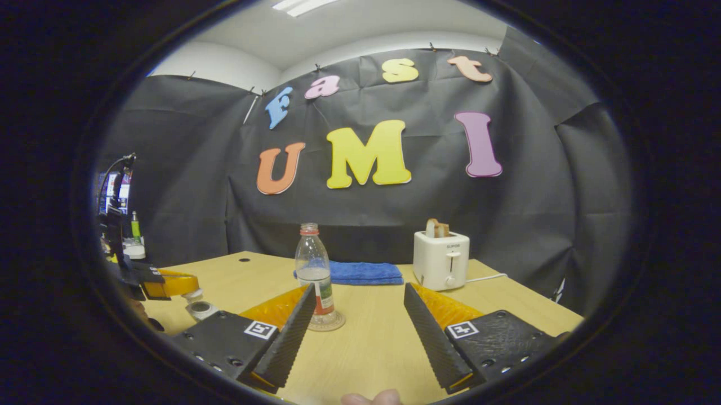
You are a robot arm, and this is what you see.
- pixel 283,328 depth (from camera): 3 inches
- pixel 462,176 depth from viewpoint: 21 inches
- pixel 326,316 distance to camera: 10 inches
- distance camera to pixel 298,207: 30 inches
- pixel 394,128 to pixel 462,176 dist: 13 inches
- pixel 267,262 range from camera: 26 inches
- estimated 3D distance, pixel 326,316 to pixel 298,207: 23 inches
